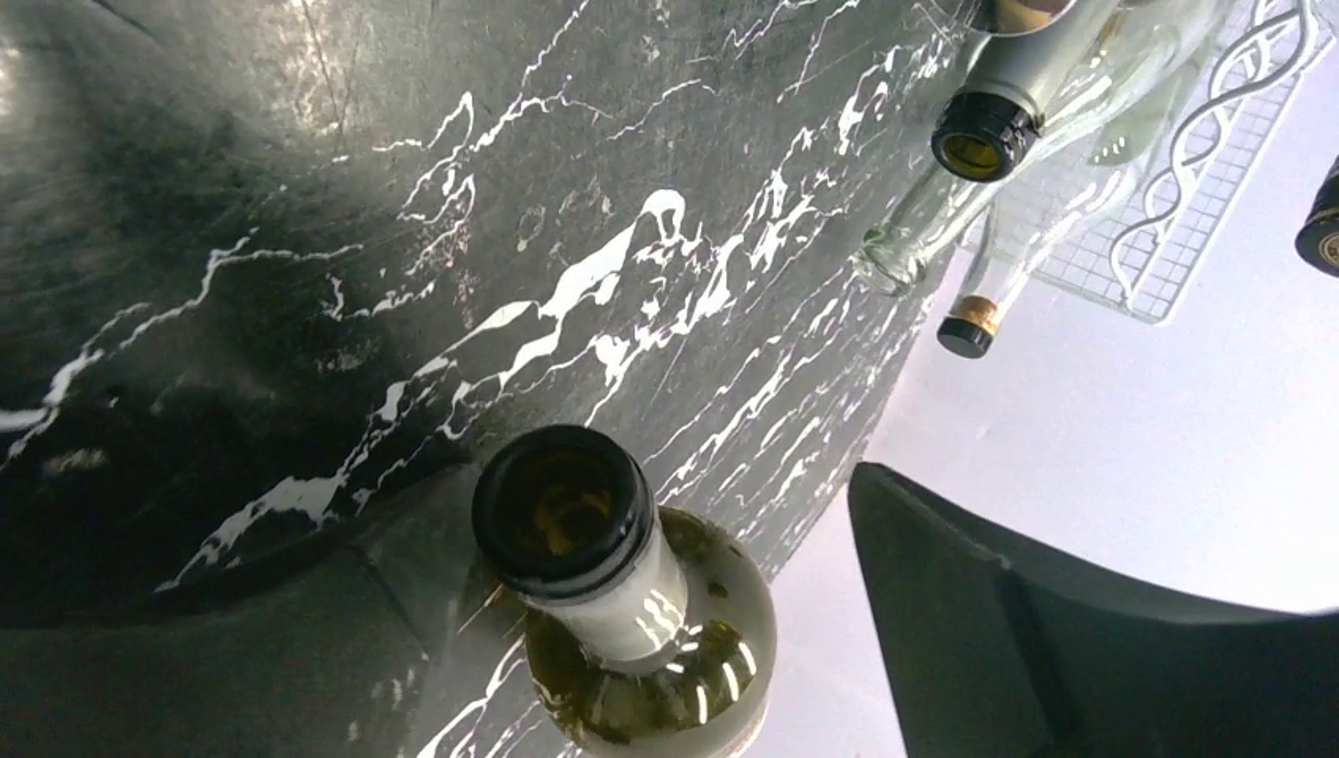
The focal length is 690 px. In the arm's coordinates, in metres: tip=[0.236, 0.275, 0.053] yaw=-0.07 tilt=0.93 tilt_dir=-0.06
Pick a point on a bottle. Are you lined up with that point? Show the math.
Bottle: pixel (638, 585)
Going straight down, the gripper lands at: (542, 399)
Gap right in the image ≈ -0.028 m (measured parallel to the ground, though from here the point appears right of the landing spot)
Gap up in the image ≈ 0.013 m (measured parallel to the ground, though from here the point appears below the landing spot)
Image right, in the arm's axes = (cos(yaw), sin(yaw)) = (cos(-0.07), sin(-0.07)) = (0.998, -0.070)
Image up, in the arm's axes = (-sin(yaw), cos(yaw)) = (0.070, 0.998)
Move = gap right × image right + gap up × image up = -0.028 × (0.998, -0.070) + 0.013 × (0.070, 0.998) = (-0.027, 0.015) m
Goal = tip + move = (0.236, 0.275) + (-0.027, 0.015) = (0.209, 0.290) m
Distance to move = √((-0.027)² + 0.015²) = 0.031 m
Lined up (within 0.02 m)? 0.031 ≥ 0.02, so no
